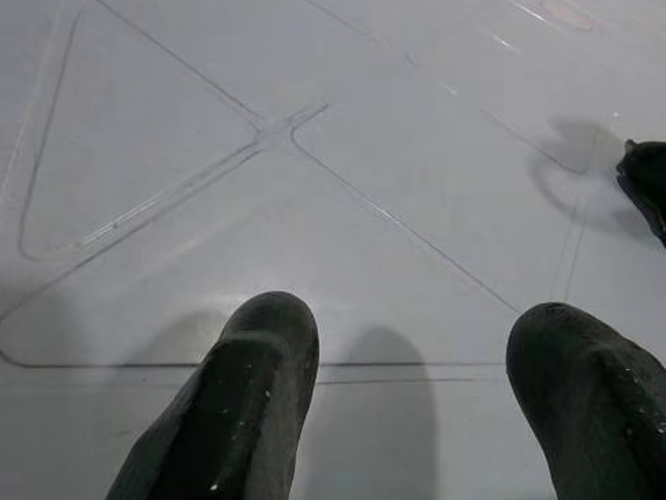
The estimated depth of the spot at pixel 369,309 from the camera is 14.7 cm.
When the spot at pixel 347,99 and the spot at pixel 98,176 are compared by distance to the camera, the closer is the spot at pixel 98,176.
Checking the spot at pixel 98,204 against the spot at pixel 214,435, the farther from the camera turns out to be the spot at pixel 98,204.
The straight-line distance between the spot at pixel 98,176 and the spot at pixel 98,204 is 1.1 cm.
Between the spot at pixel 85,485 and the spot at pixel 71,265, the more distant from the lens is the spot at pixel 71,265.
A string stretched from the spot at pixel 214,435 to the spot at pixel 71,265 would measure 8.2 cm.
